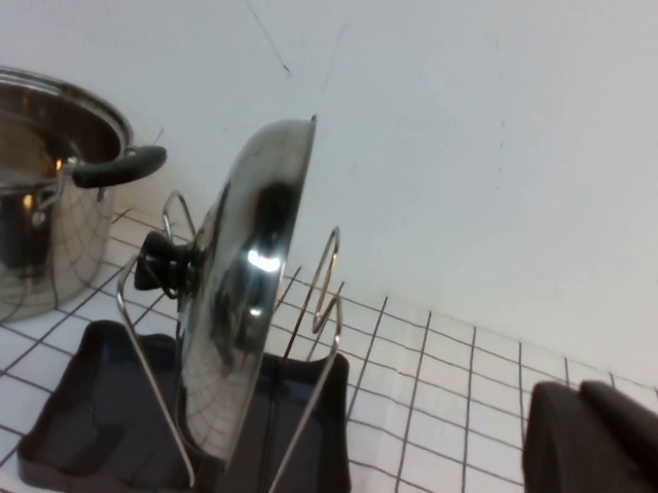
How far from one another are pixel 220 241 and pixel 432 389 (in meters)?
0.30

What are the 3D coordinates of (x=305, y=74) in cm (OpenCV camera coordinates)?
(-1.9, -16.9, 57.0)

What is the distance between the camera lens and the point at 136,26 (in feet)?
1.93

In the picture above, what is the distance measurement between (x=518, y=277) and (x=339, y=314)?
18.2cm

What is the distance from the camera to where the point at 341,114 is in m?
0.58

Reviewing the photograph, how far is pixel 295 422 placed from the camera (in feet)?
1.57

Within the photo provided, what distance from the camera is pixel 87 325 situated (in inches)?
20.42

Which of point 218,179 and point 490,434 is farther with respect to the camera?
point 218,179

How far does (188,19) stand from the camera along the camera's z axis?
0.57m

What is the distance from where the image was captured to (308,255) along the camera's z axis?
660mm

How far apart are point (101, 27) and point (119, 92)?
0.06m

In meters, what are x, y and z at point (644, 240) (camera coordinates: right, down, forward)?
(0.288, -0.017, 0.571)

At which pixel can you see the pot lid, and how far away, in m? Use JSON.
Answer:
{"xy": [241, 297], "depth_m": 0.305}

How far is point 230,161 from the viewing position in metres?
0.63

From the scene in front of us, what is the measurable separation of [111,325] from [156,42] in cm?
27.3

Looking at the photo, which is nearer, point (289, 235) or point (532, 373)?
point (289, 235)

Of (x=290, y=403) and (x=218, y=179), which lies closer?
(x=290, y=403)

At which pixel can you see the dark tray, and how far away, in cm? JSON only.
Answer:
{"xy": [93, 411], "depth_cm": 44.4}

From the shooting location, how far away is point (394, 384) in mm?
544
